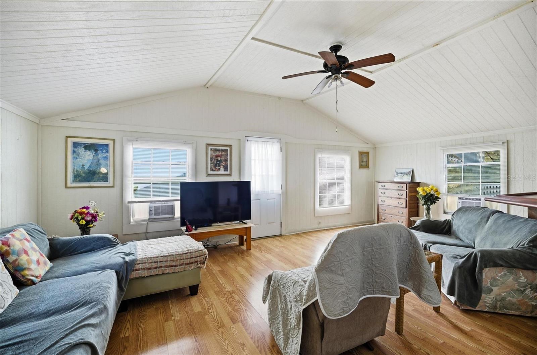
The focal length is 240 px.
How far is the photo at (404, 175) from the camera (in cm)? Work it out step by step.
Endpoints: (394, 175), (412, 175)
True span: about 42.3 cm
Apparent span = 412 - 394 = 18 px
Depth = focal length * true span / apparent span = 240 * 42.3 / 18 = 564.0 cm
